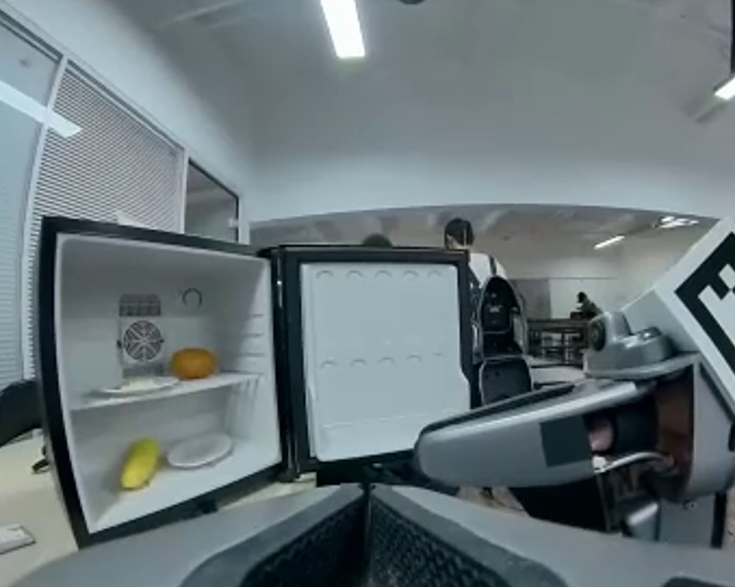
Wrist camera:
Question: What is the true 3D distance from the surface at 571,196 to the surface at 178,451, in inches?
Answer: 135.1

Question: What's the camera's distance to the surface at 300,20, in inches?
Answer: 86.9

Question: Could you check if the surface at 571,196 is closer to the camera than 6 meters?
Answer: Yes

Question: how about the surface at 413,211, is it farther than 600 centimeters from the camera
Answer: No

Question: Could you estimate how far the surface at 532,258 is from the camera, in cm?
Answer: 446.1

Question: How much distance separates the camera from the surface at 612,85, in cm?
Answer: 257.1

